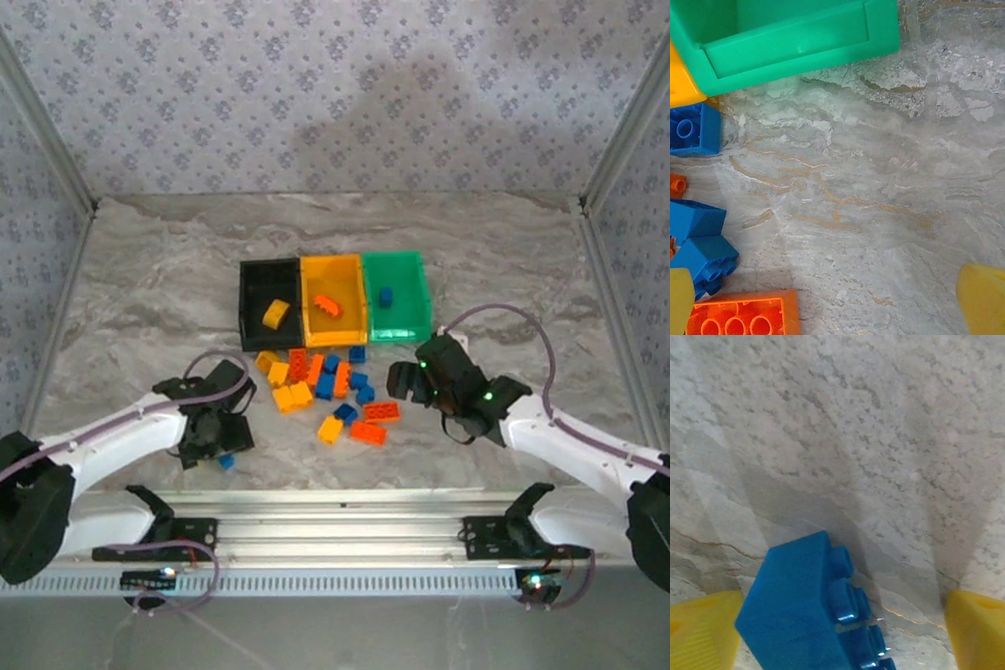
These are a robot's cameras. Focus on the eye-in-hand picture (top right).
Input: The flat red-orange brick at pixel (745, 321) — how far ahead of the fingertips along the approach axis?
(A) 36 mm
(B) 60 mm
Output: (A)
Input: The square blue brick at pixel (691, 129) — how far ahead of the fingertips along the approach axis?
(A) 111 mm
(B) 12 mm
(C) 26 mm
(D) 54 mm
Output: (A)
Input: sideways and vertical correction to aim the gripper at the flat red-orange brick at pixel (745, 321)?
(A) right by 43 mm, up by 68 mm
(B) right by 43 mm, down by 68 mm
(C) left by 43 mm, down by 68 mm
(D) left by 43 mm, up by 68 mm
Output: (C)
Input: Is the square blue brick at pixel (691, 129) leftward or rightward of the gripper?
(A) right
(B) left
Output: (B)
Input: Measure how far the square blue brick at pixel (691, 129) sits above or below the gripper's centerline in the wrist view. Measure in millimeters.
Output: up by 19 mm
